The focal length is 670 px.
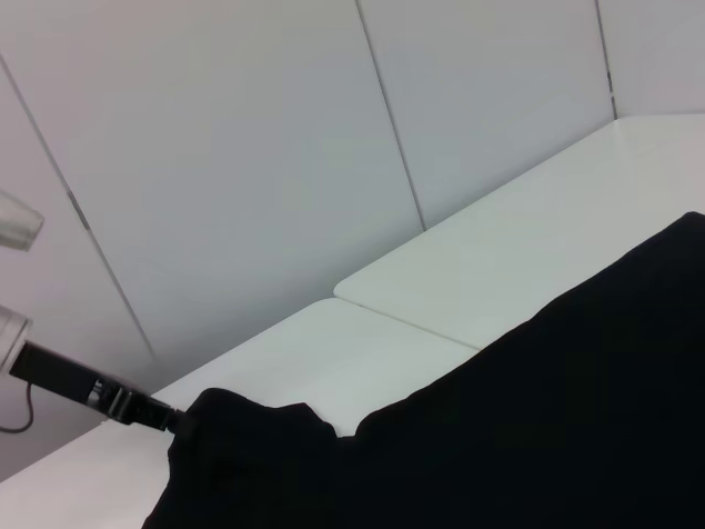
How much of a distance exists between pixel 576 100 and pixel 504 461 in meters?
0.695

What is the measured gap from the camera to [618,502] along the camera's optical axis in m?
0.393

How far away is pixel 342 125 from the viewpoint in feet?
2.699

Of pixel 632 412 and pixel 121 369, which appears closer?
pixel 632 412

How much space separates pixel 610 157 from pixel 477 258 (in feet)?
0.929

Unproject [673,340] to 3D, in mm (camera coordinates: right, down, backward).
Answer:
(242, 57, -509)

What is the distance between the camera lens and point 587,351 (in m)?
0.534

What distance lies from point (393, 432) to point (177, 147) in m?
0.404

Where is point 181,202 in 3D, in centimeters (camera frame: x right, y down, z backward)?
(-19.1, -6.9, -75.5)

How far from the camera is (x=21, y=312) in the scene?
708 mm

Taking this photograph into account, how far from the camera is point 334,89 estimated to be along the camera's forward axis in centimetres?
80.7

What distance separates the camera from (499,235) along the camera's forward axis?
804mm

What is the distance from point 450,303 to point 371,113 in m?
0.283

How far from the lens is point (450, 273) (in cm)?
75.4

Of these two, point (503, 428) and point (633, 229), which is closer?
point (503, 428)

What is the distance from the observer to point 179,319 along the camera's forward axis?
30.97 inches

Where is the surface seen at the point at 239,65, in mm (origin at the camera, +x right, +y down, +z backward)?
(-125, -220, -748)

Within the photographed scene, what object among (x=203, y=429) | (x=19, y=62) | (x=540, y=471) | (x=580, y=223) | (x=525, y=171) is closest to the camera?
(x=540, y=471)

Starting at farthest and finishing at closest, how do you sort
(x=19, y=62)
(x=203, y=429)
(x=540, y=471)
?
(x=19, y=62), (x=203, y=429), (x=540, y=471)

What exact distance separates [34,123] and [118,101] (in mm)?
82

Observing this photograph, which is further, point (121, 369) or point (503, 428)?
point (121, 369)

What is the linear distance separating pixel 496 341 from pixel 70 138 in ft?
1.528

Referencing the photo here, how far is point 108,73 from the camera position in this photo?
0.689 metres
